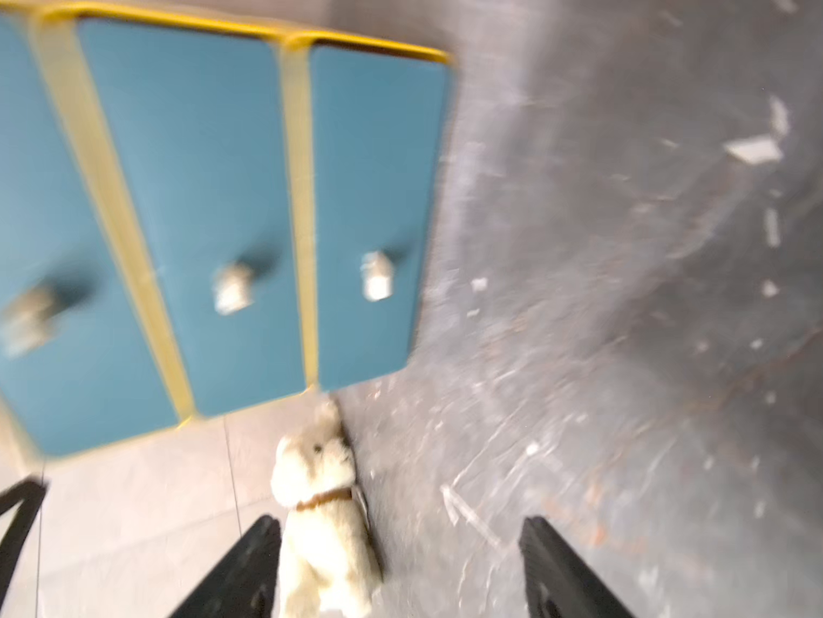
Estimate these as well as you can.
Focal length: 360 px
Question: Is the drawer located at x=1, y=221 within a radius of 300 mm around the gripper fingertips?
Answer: Yep.

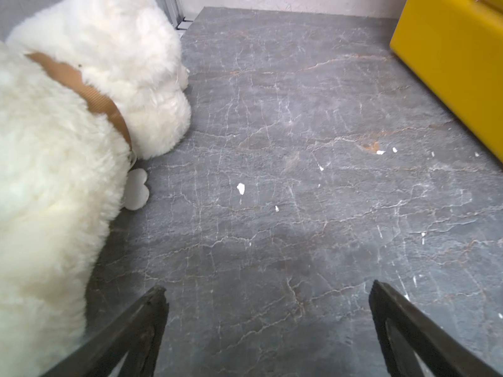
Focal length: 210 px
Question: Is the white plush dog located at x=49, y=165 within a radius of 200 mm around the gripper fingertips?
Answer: Yep.

